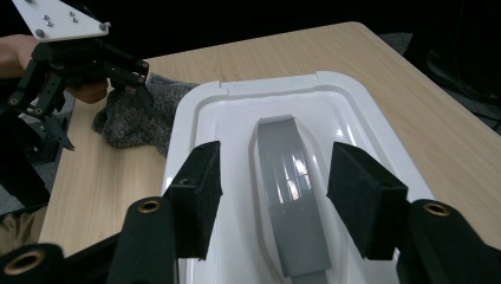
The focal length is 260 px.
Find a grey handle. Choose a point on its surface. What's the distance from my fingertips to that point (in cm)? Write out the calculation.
Where the fingertips would meet: pixel (270, 157), depth ≈ 11.2 cm
Grey handle: pixel (290, 195), depth ≈ 13.7 cm
Ahead = object depth − fingertip depth = 13.7 − 11.2 = 2.5 cm
Right of the fingertips ≈ 1.2 cm
Down from the fingertips ≈ 2.2 cm
Total distance = √(ahead² + right² + down²) = √(2.5² + 1.2² + 2.2²) = 3.5 cm
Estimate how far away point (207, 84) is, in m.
0.243
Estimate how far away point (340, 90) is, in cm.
23.6
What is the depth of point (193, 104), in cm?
22.6
